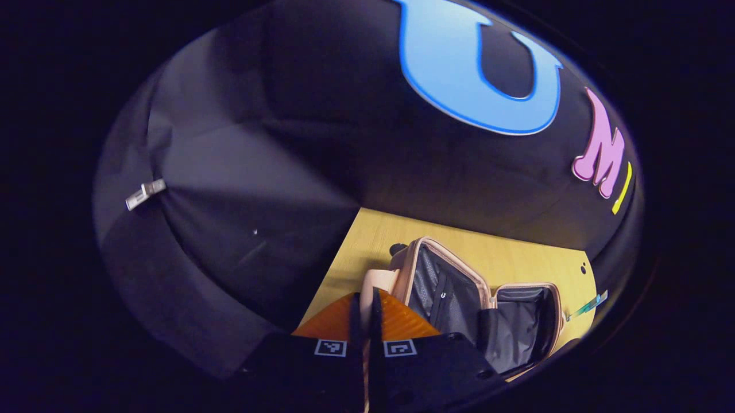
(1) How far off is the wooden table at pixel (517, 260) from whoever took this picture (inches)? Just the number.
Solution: 15.8
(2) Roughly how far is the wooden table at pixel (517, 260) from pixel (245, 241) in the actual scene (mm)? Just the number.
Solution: 775
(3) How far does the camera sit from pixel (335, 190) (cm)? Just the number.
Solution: 46.4
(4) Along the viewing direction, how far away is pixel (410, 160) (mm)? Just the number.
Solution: 333
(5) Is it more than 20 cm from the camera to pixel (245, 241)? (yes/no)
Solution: Yes.
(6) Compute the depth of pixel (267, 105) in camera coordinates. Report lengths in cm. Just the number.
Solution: 26.2
